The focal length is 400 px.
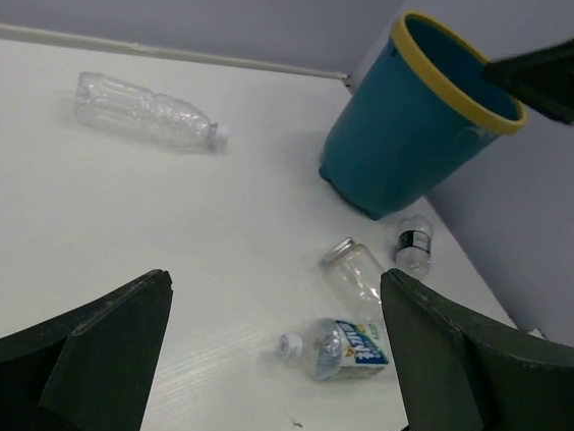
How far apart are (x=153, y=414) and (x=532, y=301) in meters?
0.729

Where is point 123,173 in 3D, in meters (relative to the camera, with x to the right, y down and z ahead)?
(-0.213, -0.054, 0.524)

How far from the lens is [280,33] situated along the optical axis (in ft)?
2.755

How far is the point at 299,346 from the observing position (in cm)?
44.7

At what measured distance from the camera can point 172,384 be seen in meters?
0.399

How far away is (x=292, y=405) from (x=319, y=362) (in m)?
0.057

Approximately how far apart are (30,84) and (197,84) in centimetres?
26.0

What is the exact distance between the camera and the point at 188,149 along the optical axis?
0.606m

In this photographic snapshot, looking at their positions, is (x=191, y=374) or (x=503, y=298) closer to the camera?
(x=191, y=374)

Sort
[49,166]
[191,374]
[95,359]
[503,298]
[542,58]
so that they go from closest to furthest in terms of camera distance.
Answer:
[95,359] < [542,58] < [191,374] < [49,166] < [503,298]

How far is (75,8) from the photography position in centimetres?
62.0

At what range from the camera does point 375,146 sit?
0.615 metres

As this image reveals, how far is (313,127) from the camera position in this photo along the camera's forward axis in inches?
31.76

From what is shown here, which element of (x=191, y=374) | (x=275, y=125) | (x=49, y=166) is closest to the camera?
(x=191, y=374)

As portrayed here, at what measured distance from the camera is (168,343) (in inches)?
16.61

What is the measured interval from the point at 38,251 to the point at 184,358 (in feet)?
0.623

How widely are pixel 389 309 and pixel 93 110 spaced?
21.33 inches

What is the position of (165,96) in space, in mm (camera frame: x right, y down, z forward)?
(-172, -168, 569)

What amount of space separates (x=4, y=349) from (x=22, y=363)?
0.011m

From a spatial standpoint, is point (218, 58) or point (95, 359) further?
point (218, 58)

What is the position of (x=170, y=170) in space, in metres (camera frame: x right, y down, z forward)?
(-0.164, -0.063, 0.564)

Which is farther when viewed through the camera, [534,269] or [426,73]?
[534,269]

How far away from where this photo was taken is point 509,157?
77.6 cm
